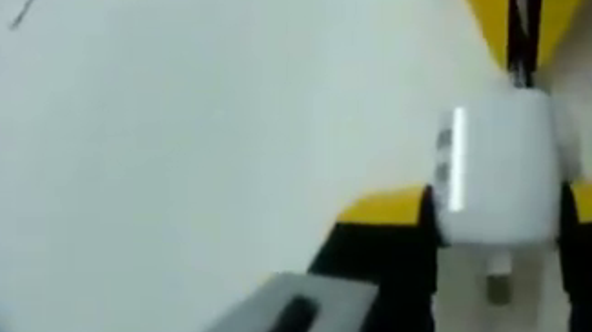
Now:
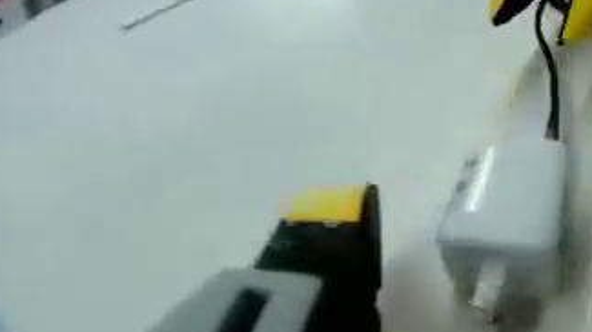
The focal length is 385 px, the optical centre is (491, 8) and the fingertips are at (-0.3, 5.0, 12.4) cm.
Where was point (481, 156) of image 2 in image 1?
[452, 124]
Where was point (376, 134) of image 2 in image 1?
[314, 57]
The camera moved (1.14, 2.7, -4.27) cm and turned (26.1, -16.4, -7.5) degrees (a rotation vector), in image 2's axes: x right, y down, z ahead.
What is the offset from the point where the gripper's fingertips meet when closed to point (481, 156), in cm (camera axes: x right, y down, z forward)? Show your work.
Match in image 1: (452, 124)
Lens distortion: small
Corrected for the turn = (452, 124) rotated by (-26.1, 16.4, 7.5) degrees = (536, 367)
Shift in y = 367 - 156 = 211 px
Pixels from centre = 367 - 8 = 359 px
Depth = (focal length * move down - pixels from centre * move ahead) / shift = (385 * 2.7 - 359 * (-4.27)) / 211 = (1039.5 - (-1532.93)) / 211 = 2572.43 / 211 = 12.2 cm
Right of the camera ≈ -0.3 cm
Down from the camera ≈ 5.0 cm
Offset = (right, down, depth) - fingertips = (-0.3, 5.0, 12.2) - (-0.3, 5.0, 12.4) = (0.0, 0.0, -0.2) cm
Would closing now pinch that exact spot? yes
